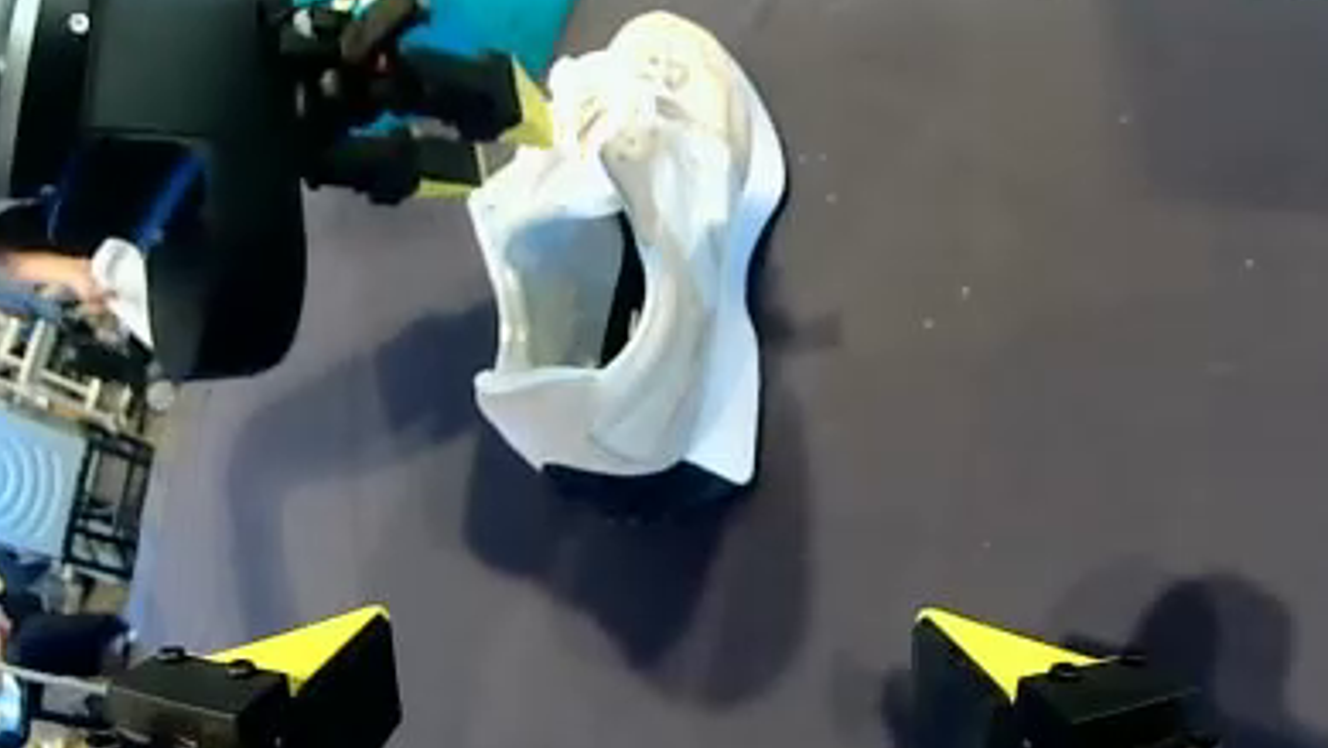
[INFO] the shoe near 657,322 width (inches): 5.1
